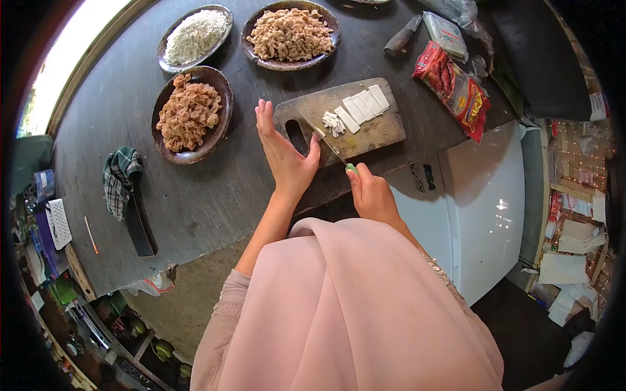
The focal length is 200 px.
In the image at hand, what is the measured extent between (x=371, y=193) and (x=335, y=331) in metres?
0.215

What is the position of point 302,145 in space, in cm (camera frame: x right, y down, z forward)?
(-2.4, -10.3, 34.9)

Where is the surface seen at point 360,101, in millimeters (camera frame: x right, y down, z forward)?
(81, -184, 321)

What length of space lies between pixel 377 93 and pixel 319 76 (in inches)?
4.44

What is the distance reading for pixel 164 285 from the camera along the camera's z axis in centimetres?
120.8

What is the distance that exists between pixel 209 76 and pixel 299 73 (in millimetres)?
171

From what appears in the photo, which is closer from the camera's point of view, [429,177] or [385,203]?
[385,203]

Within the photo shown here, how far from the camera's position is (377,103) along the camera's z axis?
32.4 cm

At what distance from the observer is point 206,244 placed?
1.234ft

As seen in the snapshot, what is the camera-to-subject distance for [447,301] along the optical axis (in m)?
0.134

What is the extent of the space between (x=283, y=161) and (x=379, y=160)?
7.46 inches

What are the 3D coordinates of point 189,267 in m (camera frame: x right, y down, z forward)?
(-1.090, 0.555, 1.406)

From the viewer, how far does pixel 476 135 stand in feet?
1.186

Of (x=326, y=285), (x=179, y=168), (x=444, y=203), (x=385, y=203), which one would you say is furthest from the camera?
(x=444, y=203)

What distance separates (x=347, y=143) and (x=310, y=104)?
96 mm

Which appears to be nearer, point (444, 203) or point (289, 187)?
point (289, 187)

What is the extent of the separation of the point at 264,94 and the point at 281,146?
130mm

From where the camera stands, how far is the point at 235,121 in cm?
32.5

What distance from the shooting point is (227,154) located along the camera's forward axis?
1.106 feet

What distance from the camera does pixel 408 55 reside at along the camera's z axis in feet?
1.030

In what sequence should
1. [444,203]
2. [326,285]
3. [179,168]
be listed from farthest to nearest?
[444,203] > [179,168] > [326,285]

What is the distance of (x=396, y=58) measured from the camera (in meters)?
0.316

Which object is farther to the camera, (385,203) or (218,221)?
(218,221)
